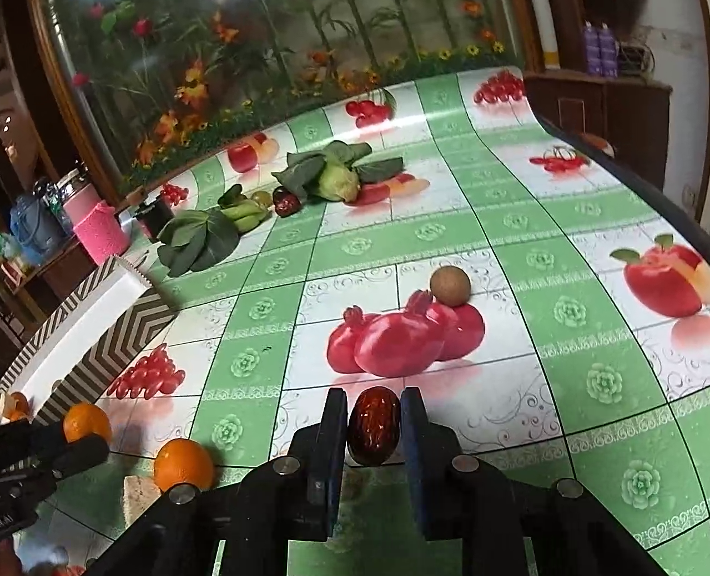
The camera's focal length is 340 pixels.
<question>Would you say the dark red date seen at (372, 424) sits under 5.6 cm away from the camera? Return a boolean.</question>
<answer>False</answer>
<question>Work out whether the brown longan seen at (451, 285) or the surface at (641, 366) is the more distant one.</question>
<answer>The brown longan seen at (451, 285)</answer>
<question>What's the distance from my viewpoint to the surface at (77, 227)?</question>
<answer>44.7 cm</answer>
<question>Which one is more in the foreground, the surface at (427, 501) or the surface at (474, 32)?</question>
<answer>The surface at (427, 501)</answer>
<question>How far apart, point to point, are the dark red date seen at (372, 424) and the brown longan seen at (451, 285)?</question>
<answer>9.7 cm</answer>
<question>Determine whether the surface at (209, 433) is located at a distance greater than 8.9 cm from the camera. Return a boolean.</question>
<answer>True</answer>
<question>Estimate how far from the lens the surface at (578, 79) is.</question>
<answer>85.8 cm</answer>
